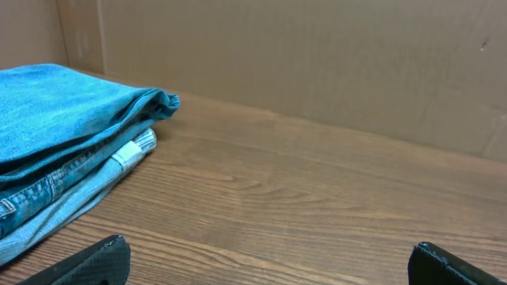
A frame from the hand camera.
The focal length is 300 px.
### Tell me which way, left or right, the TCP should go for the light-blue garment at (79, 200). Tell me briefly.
I'm going with left.

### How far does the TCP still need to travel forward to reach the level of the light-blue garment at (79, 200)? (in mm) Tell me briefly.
Roughly 175 millimetres ahead of the tips.

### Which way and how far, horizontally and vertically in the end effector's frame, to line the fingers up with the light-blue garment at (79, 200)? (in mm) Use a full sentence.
It's 197 millimetres left and 108 millimetres down in the gripper's frame.

